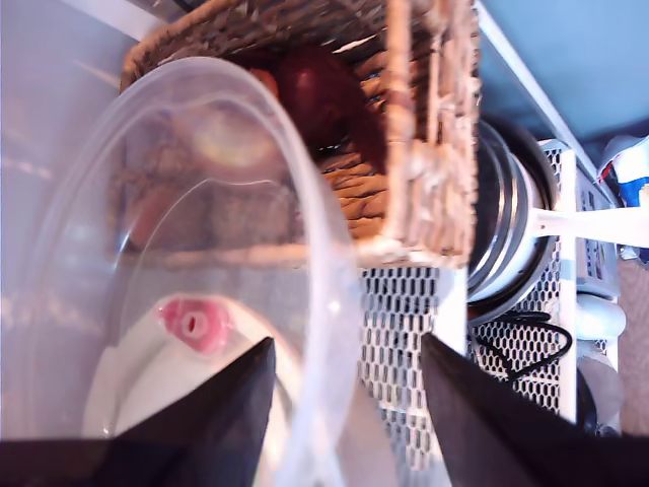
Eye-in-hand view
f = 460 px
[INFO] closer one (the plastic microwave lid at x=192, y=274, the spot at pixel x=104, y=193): The plastic microwave lid at x=192, y=274.
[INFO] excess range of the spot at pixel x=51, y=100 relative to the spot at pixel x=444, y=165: 154 millimeters.
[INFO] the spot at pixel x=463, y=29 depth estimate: 281 millimeters.
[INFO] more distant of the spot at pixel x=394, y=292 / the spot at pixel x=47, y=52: The spot at pixel x=47, y=52.
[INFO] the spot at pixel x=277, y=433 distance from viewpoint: 224 millimeters.
